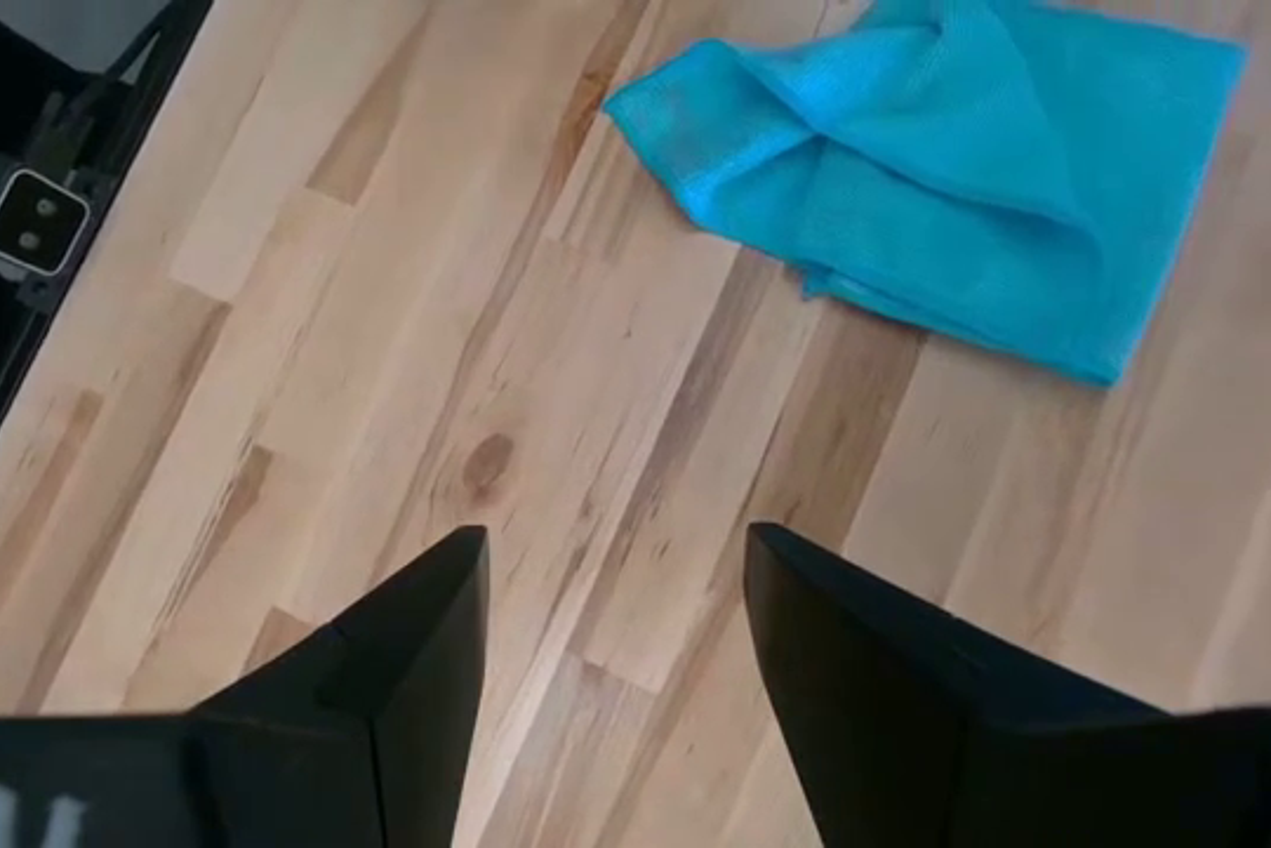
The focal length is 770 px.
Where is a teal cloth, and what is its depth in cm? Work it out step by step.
Location: (954, 154)
Edge pixels: (674, 60), (1184, 220)
Apparent size = √((1184 − 674)² + (220 − 60)²) = 535 px
True size ≈ 21.8 cm
Depth = focal length × true size / apparent size = 770 × 21.8 / 535 = 31.4 cm
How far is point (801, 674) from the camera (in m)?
0.09
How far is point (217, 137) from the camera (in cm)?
39.8
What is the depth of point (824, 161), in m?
0.33
